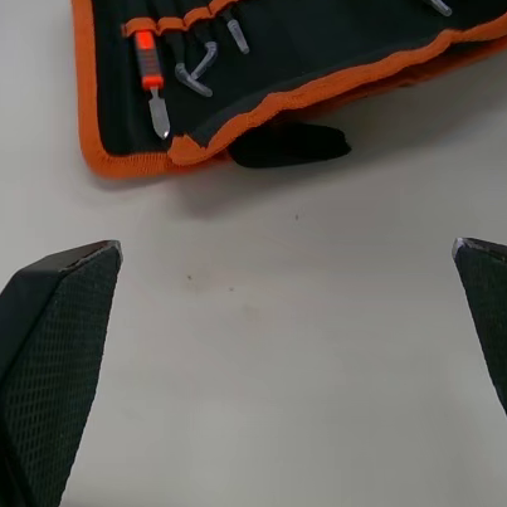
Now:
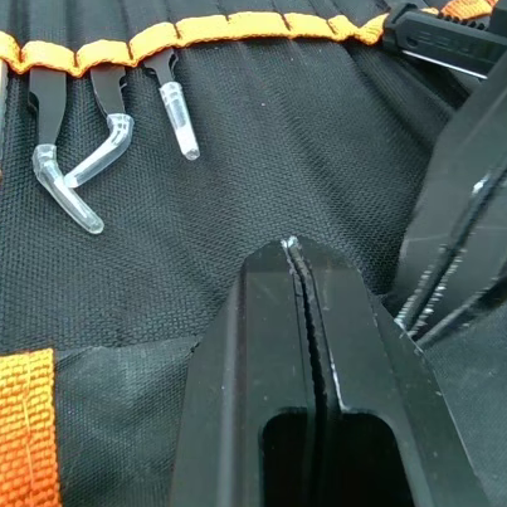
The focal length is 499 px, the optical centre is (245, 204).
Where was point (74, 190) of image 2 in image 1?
[196, 80]
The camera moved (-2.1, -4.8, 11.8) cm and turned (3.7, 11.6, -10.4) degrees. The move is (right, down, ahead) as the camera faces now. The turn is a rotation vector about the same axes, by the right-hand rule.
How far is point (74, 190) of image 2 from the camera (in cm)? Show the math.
In image 1: (196, 80)
Lens distortion: small
Without the rotation = (196, 80) rotated by (-3.7, -11.6, 10.4) degrees = (114, 94)
Disparity in y = 94 - 190 = -96 px
Pixels from centre = 94 - 204 = -110 px
Depth = (focal length * move down - pixels from centre * move ahead) / disparity = (499 * (-4.8) - (-110) * 11.8) / (-96) = (-2395.2 - (-1298)) / (-96) = -1097.2 / (-96) = 11.4 cm
